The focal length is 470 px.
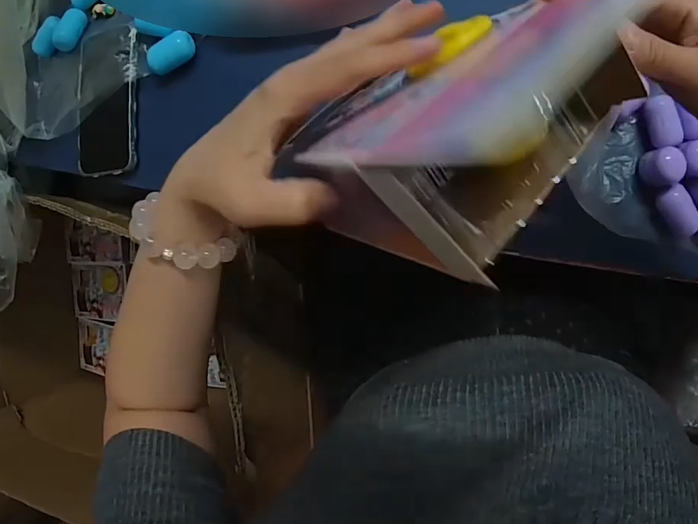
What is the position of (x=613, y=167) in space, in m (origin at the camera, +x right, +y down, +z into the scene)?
(0.224, -0.076, 0.351)

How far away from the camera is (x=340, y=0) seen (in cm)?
35.8

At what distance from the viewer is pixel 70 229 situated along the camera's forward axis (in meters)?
0.948

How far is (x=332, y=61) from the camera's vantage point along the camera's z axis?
0.662ft

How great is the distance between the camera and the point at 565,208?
359mm

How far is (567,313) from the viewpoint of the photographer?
431 mm

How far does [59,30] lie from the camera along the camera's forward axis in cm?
39.2

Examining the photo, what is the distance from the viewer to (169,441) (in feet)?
0.992

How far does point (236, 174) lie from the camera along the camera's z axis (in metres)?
0.216

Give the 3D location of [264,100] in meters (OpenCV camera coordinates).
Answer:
(-0.043, -0.077, 0.218)

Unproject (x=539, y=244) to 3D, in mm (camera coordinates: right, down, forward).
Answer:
(159, -12, 376)

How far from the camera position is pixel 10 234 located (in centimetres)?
44.1
